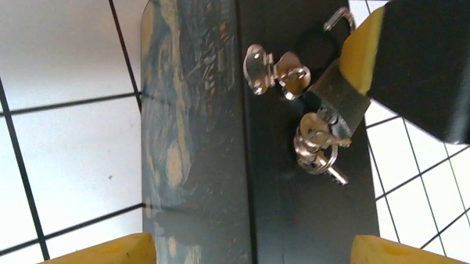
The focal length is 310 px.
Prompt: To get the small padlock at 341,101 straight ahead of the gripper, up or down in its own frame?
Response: up

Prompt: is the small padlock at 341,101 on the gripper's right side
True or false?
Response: True

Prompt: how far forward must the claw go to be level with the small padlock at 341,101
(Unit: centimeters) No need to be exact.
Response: 7

